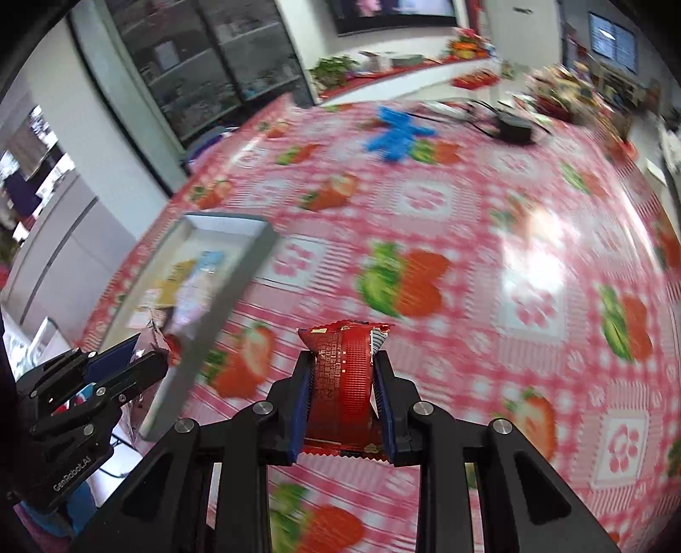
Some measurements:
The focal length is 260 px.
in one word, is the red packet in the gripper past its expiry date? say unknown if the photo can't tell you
unknown

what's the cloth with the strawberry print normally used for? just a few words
covering a table

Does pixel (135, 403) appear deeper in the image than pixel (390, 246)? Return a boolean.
False

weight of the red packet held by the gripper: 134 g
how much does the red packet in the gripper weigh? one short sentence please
the red packet weighs 134 g.

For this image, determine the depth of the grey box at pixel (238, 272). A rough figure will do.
About 26 centimetres.

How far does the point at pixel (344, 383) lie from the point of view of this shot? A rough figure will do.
About 10 centimetres.

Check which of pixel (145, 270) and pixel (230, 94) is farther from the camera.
Pixel (230, 94).

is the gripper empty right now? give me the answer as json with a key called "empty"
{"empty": false}

